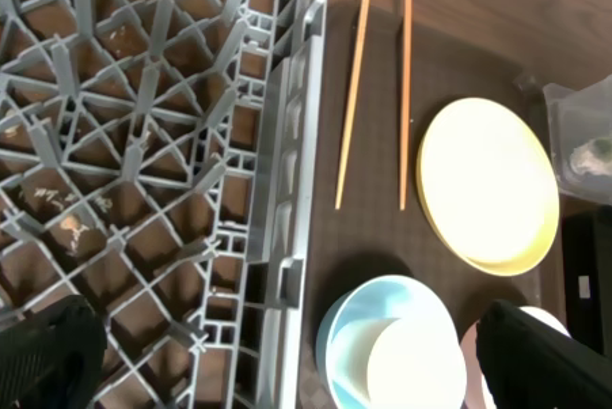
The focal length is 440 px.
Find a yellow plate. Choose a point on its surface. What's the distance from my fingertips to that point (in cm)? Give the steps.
Where the fingertips would meet: at (282, 320), depth ≈ 9.5 cm
Yellow plate: at (487, 185), depth ≈ 47.0 cm
Forward = object depth - fingertip depth = 47.0 - 9.5 = 37.5 cm
Right of the fingertips ≈ 21.5 cm
Down from the fingertips ≈ -1.2 cm
Straight-line distance = √(forward² + right² + down²) = √(37.5² + 21.5² + (-1.2)²) = 43.2 cm
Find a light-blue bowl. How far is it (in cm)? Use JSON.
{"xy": [390, 298], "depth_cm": 35.8}
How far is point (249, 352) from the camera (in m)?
0.308
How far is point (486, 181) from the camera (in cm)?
47.1
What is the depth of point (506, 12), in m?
0.559
